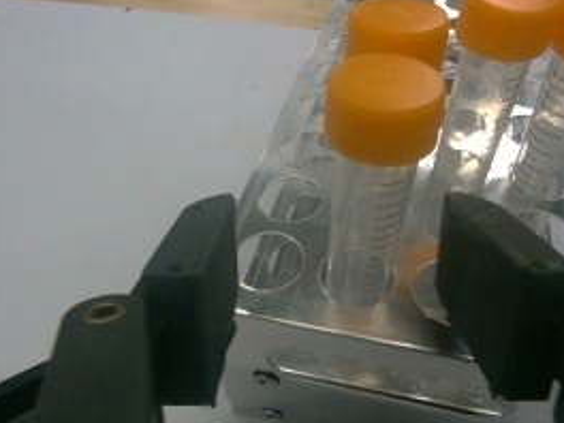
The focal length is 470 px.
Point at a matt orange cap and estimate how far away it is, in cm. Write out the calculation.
Position in the image: (511, 5)
Endpoints: (458, 20), (556, 20)
Apparent span = 556 − 458 = 98 px
Physical span ≈ 2.0 cm
Depth = focal length × physical span ÷ apparent span = 470 × 2.0 ÷ 98 = 9.6 cm
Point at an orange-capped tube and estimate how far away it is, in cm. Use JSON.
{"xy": [385, 88], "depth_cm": 7.8}
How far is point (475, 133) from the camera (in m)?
0.118
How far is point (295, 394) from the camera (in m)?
0.142
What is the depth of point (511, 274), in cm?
7.3
